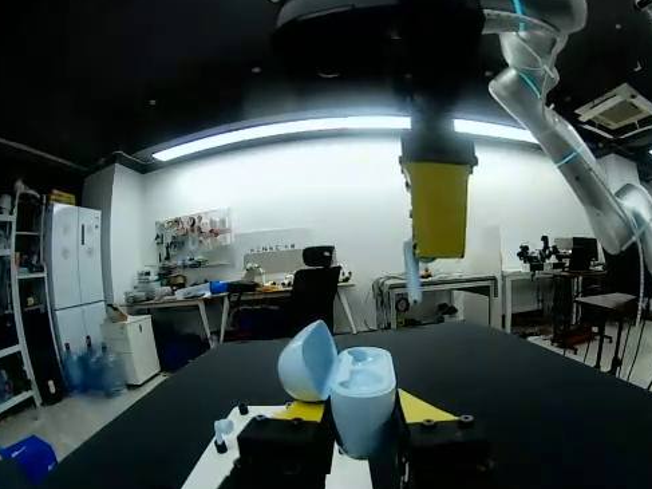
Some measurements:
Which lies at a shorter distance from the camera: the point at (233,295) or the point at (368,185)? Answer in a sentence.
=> In the depth comparison of the point at (233,295) and the point at (368,185), the closer one is the point at (233,295).
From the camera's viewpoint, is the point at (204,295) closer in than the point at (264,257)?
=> Yes
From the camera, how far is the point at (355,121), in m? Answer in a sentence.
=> Seen from the camera, the point at (355,121) lies at a depth of 2.81 m.
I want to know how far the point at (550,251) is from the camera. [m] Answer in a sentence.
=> Relative to the camera, the point at (550,251) sits at a depth of 2.51 m.
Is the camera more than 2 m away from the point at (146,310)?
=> Yes
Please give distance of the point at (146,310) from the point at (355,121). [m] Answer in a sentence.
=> The point at (146,310) and the point at (355,121) are 3.16 m apart.
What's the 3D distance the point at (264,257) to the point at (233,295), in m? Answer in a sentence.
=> Going straight from the point at (264,257) to the point at (233,295) covers 0.64 m.
